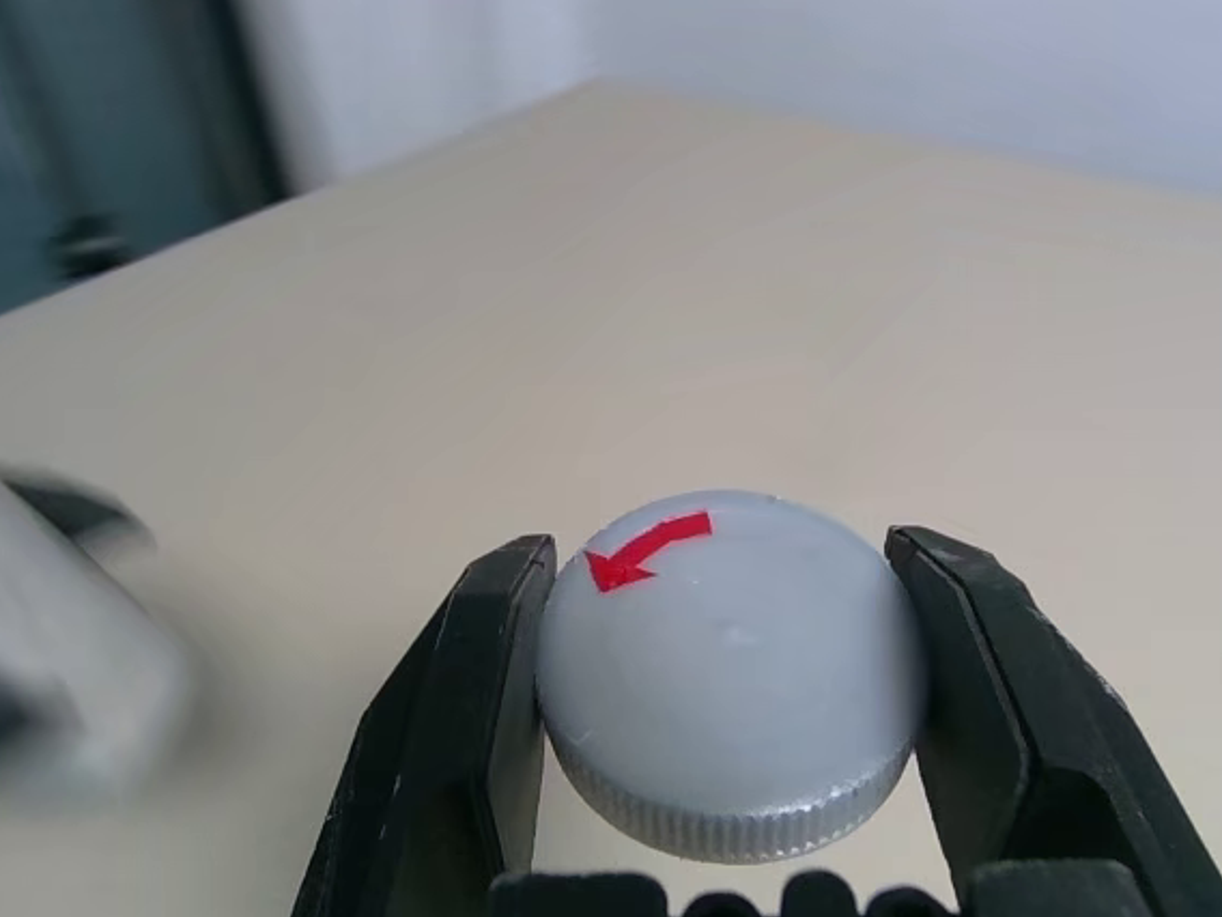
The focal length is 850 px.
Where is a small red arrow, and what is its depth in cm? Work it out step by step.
Location: (650, 547)
Edges: (593, 575), (712, 525)
Apparent size = sqrt((712 - 593)^2 + (575 - 525)^2) = 129 px
Physical size ≈ 1.8 cm
Depth = focal length * physical size / apparent size = 850 * 1.8 / 129 = 11.9 cm
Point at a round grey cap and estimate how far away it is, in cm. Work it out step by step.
Location: (732, 676)
Edges: (538, 678), (924, 678)
Apparent size = 924 - 538 = 386 px
Physical size ≈ 4.8 cm
Depth = focal length * physical size / apparent size = 850 * 4.8 / 386 = 10.6 cm
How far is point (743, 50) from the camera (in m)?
1.272
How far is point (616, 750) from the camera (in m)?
0.098
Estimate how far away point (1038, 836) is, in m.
0.082
